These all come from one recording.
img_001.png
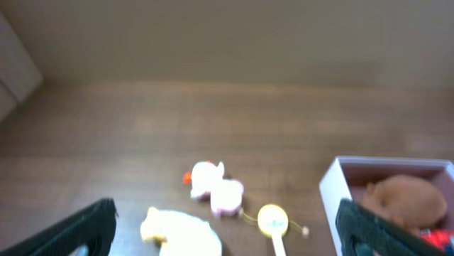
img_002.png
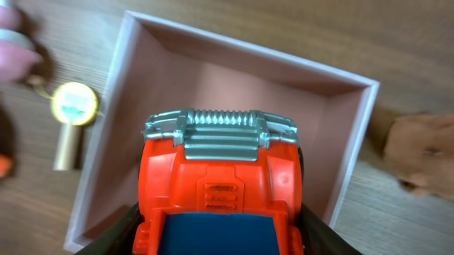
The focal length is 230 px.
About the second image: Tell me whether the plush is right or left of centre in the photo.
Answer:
right
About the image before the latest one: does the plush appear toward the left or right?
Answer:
right
